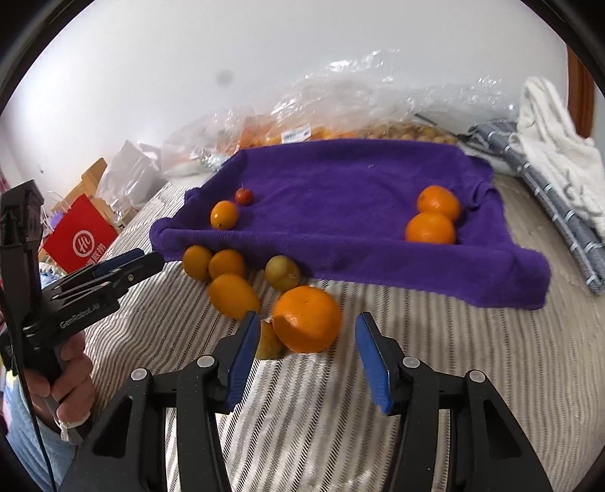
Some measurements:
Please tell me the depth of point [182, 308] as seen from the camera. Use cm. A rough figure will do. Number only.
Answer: 19
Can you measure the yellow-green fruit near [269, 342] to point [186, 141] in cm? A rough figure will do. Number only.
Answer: 45
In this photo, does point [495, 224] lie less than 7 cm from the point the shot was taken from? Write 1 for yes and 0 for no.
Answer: 0
